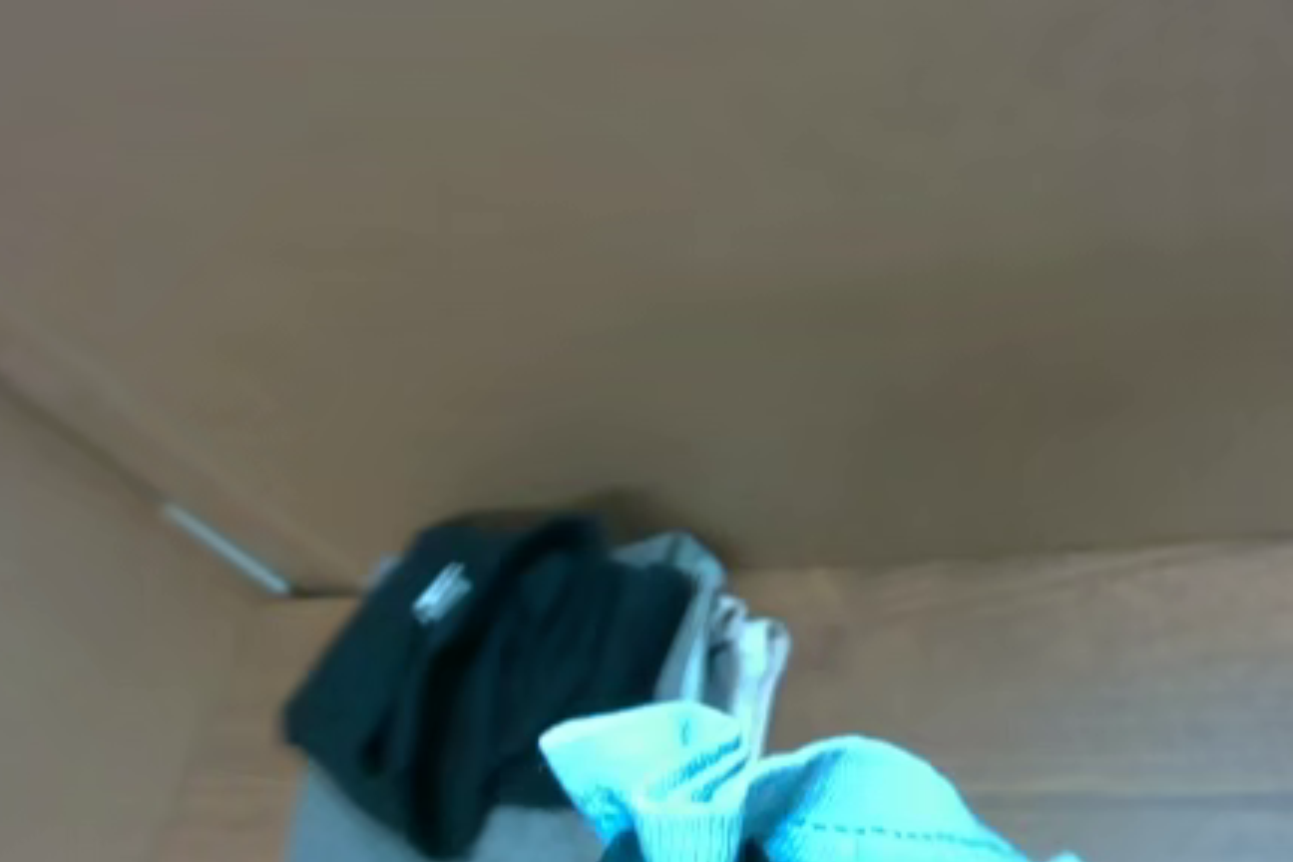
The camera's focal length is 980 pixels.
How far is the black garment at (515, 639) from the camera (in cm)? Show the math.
Real size ≈ 18.7 cm
Edges: (371, 815), (603, 534)
Size in pixels = √((603 - 371)² + (815 - 534)²) = 364 px
Distance from the camera = focal length · real size / size in pixels = 980 · 18.7 / 364 = 50.3 cm
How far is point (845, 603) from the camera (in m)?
0.660
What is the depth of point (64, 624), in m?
0.646
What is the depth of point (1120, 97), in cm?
35.7
